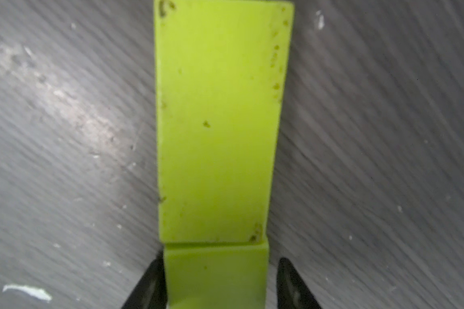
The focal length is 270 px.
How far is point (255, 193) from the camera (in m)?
0.07
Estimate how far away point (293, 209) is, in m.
0.09
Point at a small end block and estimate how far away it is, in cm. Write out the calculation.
Location: (215, 284)
Edge pixels: (166, 286), (266, 277)
Span in the image = sqrt((266 - 166)^2 + (286 - 277)^2) = 100 px
Real span: about 2.8 cm
Depth = focal length * real span / span in the image = 270 * 2.8 / 100 = 7.6 cm
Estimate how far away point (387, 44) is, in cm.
7.4
